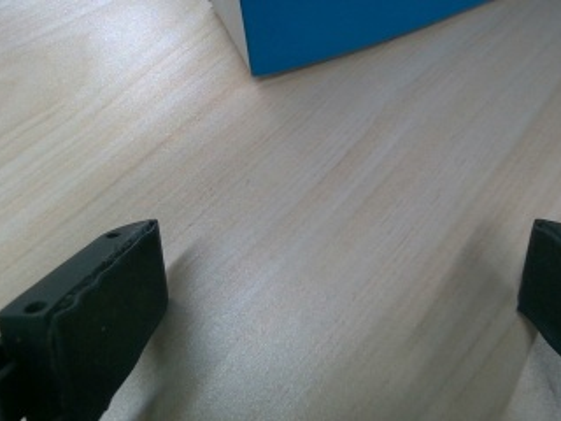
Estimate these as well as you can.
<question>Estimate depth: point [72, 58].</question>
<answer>148 millimeters</answer>
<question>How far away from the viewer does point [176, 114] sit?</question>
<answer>133 millimeters</answer>
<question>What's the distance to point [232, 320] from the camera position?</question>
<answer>100 millimeters</answer>
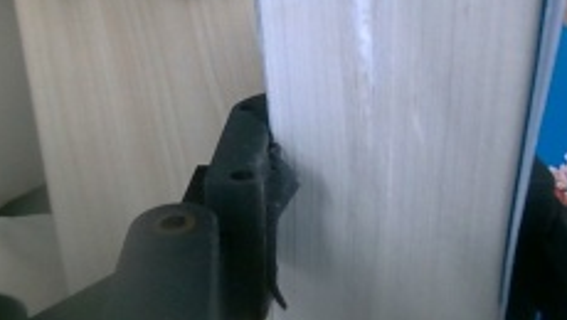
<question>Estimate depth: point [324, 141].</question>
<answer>86 millimeters</answer>
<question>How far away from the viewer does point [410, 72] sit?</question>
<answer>76 millimeters</answer>
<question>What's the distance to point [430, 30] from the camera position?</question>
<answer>73 millimeters</answer>
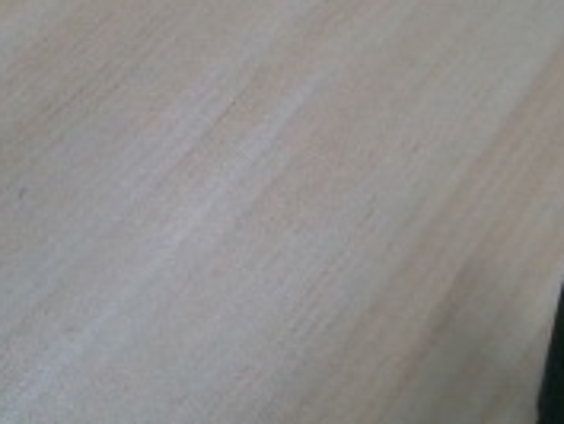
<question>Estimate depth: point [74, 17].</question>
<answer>130 millimeters</answer>
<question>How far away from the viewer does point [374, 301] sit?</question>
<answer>112 millimeters</answer>
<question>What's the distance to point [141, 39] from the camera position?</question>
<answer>130 millimeters</answer>
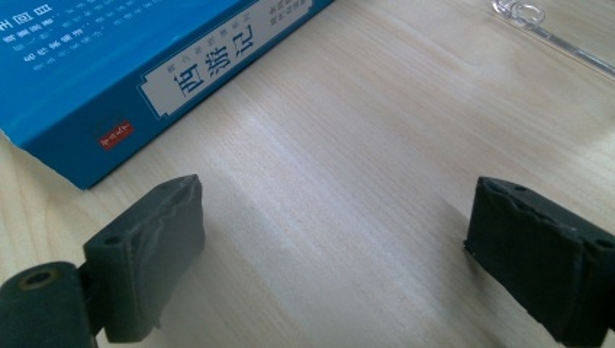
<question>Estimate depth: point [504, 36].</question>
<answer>144 millimeters</answer>
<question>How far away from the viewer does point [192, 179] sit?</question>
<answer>84 millimeters</answer>
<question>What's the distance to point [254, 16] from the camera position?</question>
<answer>120 millimeters</answer>
